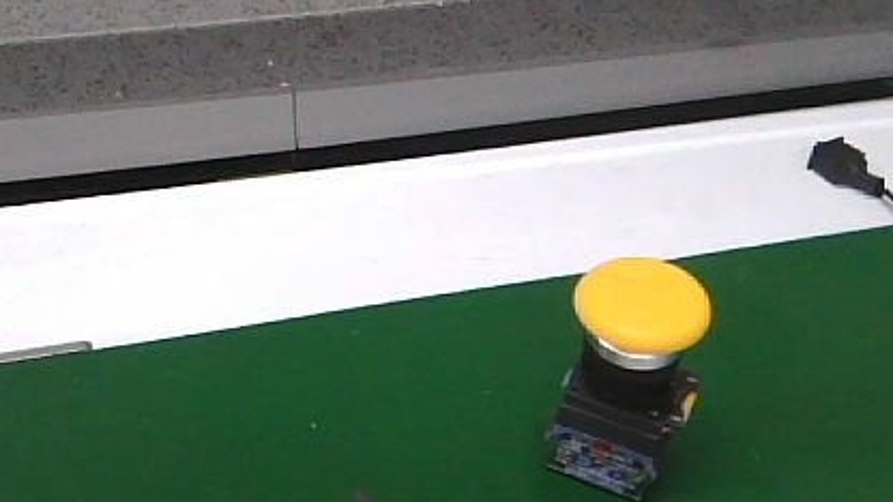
Q1. need width of the yellow button at pixel (x=647, y=305)
Give it in cm.
A1. 3.8

